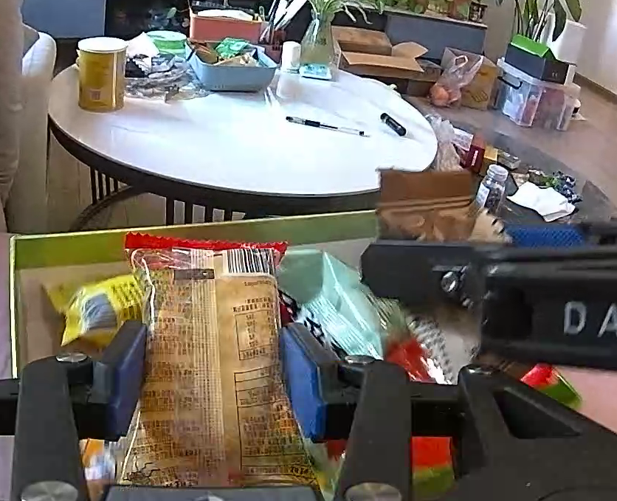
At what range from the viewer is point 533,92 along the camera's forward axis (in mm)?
2542

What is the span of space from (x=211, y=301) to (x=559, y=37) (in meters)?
3.10

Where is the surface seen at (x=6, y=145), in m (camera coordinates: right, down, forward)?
(-0.350, -0.120, 0.571)

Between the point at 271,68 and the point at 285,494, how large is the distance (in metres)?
1.04

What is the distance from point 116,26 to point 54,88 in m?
1.35

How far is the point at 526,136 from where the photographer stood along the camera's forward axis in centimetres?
254.4

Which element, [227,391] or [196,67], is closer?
[227,391]

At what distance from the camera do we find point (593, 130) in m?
3.06

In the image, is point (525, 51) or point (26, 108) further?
point (525, 51)

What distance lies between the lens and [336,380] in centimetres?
10.8

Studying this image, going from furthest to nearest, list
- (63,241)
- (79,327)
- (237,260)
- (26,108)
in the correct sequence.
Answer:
(26,108)
(63,241)
(79,327)
(237,260)

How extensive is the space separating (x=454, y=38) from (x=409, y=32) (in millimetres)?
278

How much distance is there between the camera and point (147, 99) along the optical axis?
93.7 cm

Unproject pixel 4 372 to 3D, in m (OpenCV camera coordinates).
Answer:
(-0.176, 0.076, 0.287)

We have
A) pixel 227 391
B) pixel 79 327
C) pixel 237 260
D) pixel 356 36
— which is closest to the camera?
pixel 227 391

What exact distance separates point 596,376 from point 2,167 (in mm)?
662

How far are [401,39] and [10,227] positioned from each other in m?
2.28

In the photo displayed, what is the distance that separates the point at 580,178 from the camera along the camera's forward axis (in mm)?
1226

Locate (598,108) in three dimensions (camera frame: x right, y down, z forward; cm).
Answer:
(213.6, -95.1, 352.2)

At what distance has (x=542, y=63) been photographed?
2.48m

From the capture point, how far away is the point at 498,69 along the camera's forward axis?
8.671 ft

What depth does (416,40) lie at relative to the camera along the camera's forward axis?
257.7 centimetres

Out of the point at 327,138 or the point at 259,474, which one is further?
the point at 327,138
